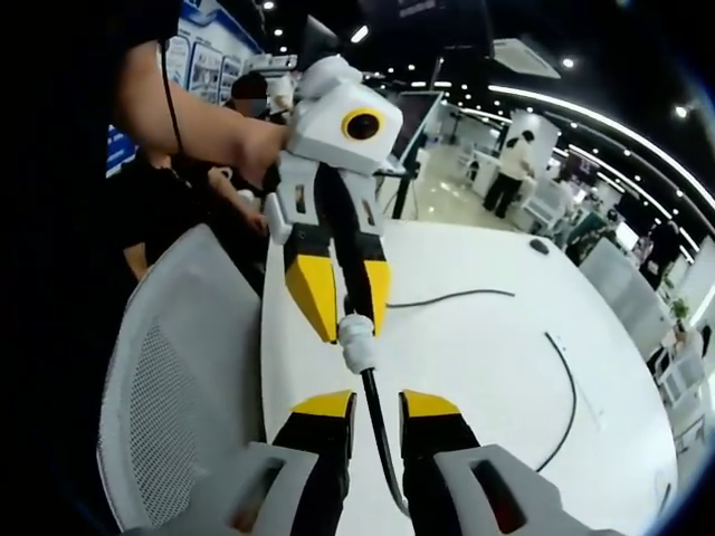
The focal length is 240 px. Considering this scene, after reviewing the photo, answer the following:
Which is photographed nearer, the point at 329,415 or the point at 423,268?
the point at 329,415

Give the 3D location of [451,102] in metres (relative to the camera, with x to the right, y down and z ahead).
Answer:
(2.125, -4.475, 4.499)

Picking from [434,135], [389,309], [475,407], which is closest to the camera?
[475,407]

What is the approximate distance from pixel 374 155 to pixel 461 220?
296.9 centimetres

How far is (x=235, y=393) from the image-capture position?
234 millimetres

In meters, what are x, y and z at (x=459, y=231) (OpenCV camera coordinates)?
(0.289, -0.147, 0.698)

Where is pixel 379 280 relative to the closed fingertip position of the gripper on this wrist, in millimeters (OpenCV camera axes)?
(3, -60, 28)

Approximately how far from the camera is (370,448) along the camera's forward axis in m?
0.225

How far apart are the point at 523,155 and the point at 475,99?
3274mm

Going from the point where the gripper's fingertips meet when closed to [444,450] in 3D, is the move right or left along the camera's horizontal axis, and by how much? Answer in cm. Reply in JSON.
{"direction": "right", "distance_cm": 1.9}

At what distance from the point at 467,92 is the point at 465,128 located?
1088 mm

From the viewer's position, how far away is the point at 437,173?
4254mm

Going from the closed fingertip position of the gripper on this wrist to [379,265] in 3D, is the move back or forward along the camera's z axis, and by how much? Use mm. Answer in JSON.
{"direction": "forward", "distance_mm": 31}

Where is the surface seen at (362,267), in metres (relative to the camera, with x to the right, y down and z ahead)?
(-0.004, -0.007, 0.152)

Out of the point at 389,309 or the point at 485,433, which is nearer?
the point at 485,433

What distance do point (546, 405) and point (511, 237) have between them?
674 millimetres

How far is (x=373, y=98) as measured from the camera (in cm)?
12.0

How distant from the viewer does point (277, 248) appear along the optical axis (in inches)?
18.46

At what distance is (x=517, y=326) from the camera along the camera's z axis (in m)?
0.424

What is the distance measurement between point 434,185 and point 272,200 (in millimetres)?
4025

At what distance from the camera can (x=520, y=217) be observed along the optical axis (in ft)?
9.657

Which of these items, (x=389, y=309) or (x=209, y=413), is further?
(x=389, y=309)

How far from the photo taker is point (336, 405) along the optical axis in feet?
0.279

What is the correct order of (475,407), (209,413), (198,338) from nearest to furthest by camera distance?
(209,413) < (198,338) < (475,407)

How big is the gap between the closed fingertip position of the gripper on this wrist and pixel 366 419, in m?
0.170

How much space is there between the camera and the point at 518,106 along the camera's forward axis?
3704 mm
